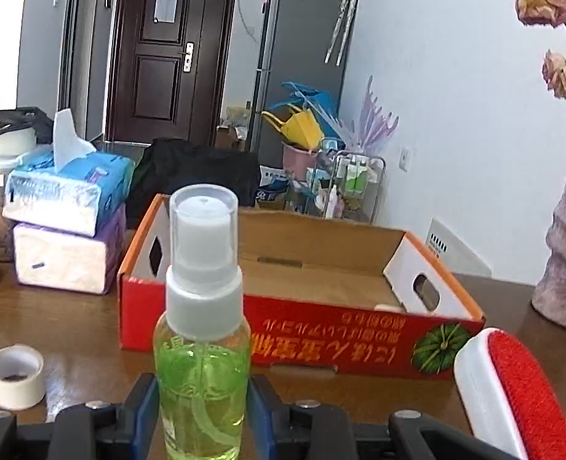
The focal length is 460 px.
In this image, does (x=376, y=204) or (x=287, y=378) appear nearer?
(x=287, y=378)

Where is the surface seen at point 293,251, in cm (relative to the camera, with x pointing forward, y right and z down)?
(58.6, 1.3, 2.7)

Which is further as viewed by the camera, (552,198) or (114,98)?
(114,98)

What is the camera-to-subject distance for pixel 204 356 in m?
0.122

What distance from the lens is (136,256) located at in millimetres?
379

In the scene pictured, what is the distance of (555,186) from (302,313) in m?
0.940

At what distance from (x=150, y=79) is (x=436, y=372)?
453.0 cm

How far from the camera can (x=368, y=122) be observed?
2405 millimetres

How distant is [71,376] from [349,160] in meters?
1.818

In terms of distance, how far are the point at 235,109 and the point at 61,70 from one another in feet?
6.069

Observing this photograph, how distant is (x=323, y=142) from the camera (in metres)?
2.367

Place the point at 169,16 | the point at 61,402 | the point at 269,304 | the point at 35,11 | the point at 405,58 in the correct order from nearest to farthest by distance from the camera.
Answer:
1. the point at 61,402
2. the point at 269,304
3. the point at 405,58
4. the point at 35,11
5. the point at 169,16

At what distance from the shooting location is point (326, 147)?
2.352 meters

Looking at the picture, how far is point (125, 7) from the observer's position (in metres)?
4.061

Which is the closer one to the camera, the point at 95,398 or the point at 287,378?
the point at 95,398

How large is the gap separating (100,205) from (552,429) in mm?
397

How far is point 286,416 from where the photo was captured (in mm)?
103

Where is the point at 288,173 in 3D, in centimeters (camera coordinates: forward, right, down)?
(287.9, 4.1, -35.2)

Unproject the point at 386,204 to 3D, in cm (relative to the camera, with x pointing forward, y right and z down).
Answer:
(205.9, 47.0, -11.9)

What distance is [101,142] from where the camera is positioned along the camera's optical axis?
423.9 centimetres

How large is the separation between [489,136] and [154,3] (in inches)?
153.41

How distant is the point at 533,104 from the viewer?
109.7 centimetres

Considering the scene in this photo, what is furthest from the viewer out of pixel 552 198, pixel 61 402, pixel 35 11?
pixel 35 11
